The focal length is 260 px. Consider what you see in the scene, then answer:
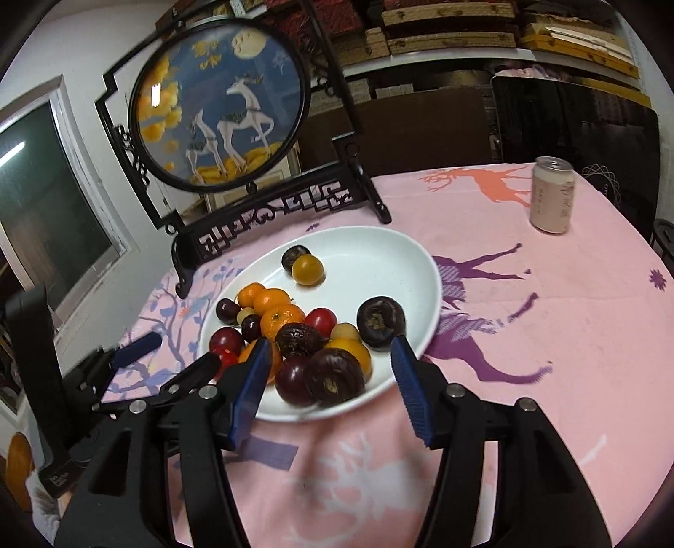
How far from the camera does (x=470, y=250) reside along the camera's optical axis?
27.4 cm

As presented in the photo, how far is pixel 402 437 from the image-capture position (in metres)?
0.15

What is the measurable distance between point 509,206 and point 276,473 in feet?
1.42

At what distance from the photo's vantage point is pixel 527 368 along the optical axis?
0.15 metres

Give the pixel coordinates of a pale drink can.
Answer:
(553, 195)

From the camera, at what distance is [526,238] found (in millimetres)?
255

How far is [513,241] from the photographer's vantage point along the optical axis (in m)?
0.26

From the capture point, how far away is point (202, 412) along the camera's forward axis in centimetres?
6.5

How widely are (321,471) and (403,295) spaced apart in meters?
0.18

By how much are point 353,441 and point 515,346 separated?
0.15m

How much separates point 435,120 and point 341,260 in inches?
33.78

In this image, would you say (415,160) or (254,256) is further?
(415,160)

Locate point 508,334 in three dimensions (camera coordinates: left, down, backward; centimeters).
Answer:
(-15.0, 5.1, -18.2)

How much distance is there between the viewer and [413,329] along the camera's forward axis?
0.21 metres

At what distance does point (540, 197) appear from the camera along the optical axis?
235 millimetres

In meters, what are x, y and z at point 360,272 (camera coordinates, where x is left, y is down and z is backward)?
(-0.032, -0.003, -0.302)

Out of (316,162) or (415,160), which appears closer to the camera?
(415,160)

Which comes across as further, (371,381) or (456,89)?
(456,89)
